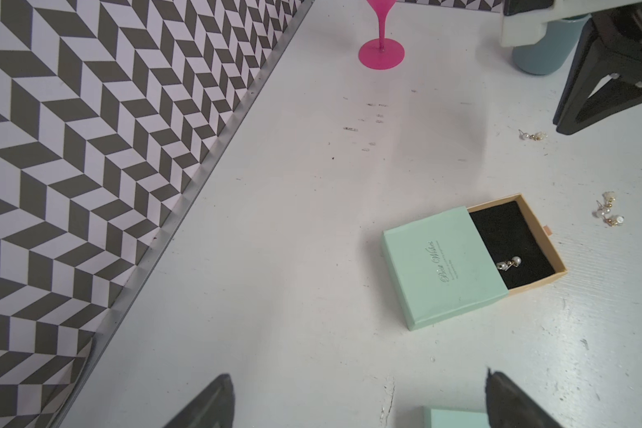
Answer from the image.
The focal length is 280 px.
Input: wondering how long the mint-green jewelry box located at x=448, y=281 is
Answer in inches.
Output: 6.4 inches.
